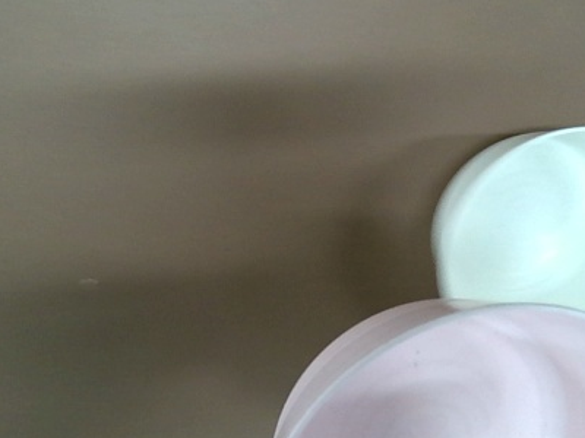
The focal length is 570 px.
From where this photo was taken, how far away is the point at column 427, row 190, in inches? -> 12 inches
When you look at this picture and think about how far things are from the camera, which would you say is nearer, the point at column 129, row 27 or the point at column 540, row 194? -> The point at column 129, row 27
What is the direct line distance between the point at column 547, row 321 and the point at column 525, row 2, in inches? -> 7 inches
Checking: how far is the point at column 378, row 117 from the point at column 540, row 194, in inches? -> 4 inches
